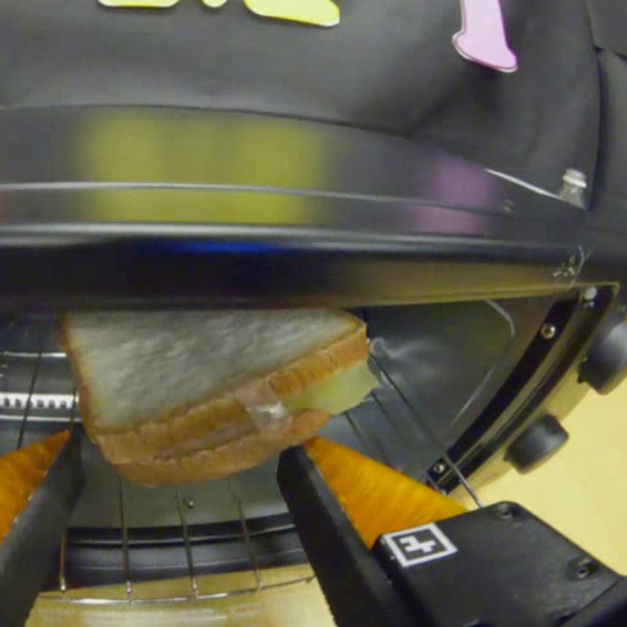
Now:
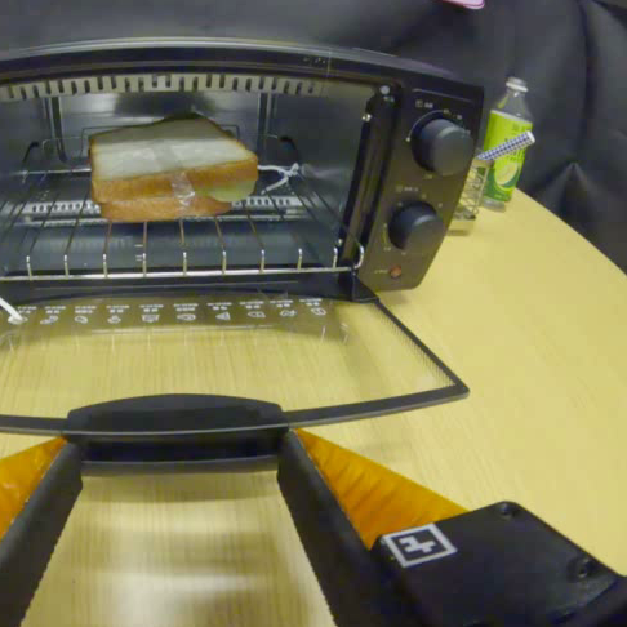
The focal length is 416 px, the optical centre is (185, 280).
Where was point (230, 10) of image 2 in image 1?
[240, 69]
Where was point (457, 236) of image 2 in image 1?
hidden
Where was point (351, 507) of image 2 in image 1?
on the gripper
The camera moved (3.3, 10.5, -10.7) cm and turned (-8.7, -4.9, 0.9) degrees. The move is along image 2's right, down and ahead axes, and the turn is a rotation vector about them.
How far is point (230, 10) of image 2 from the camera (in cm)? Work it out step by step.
Same point in image 1: (240, 69)
Lens distortion: too large to triangulate
Depth ~ 51.1 cm
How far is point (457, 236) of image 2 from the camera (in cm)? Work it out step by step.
Same point in image 1: hidden, so can't triangulate
Depth ~ 35.6 cm
